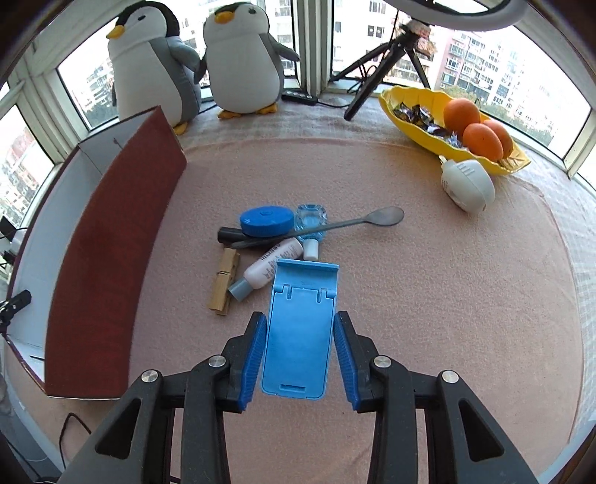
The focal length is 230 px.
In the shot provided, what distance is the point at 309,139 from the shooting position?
0.940ft

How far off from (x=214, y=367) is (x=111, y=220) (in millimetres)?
176

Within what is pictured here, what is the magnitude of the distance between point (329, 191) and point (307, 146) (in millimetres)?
89

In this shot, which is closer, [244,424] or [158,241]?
[244,424]

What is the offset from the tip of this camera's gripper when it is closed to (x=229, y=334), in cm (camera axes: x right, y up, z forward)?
(-6.0, -2.8, 5.2)

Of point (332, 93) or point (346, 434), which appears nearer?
point (346, 434)

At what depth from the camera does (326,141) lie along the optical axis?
0.286 meters

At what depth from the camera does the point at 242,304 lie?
19.3 cm

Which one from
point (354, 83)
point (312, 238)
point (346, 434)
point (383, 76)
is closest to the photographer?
point (346, 434)

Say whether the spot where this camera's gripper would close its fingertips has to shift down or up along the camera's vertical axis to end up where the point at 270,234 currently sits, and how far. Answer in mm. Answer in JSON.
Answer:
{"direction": "up", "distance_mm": 57}

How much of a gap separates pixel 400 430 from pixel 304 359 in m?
0.072

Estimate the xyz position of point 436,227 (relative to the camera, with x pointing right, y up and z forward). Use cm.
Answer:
(15.1, 3.5, 22.0)

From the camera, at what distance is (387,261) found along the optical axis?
20.5 centimetres

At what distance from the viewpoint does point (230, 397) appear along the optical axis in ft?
0.202

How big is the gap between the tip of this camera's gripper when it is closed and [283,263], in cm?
3.5

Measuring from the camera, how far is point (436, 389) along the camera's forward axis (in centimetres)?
6.2

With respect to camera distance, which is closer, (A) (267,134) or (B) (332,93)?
(A) (267,134)

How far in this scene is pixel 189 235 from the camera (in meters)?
0.226

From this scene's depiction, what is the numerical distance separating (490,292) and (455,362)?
3.57 inches

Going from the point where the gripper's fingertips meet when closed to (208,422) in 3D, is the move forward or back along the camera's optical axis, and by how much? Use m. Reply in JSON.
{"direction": "back", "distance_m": 0.081}

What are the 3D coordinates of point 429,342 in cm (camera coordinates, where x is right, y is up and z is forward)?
(11.4, -7.4, 16.9)

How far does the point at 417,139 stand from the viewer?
24.6 centimetres

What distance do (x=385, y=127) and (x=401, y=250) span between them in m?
0.229

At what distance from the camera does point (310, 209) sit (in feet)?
0.705

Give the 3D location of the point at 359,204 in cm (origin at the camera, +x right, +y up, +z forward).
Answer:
(6.4, 5.8, 23.5)

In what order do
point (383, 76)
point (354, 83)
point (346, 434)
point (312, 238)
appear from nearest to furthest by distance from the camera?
point (346, 434)
point (312, 238)
point (383, 76)
point (354, 83)

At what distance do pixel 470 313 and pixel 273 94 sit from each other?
40.5 centimetres
